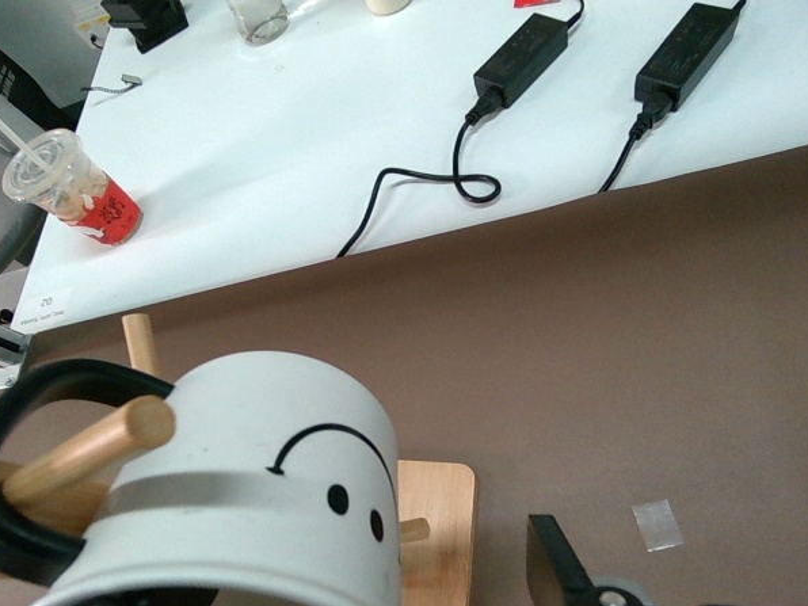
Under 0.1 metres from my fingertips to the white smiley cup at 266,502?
Yes

